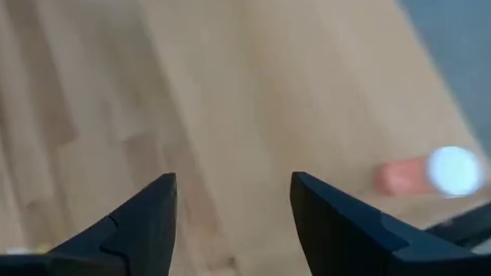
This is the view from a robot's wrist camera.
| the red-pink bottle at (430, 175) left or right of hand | right |
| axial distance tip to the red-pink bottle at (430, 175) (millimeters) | 60 |
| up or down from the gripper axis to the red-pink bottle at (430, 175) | down |
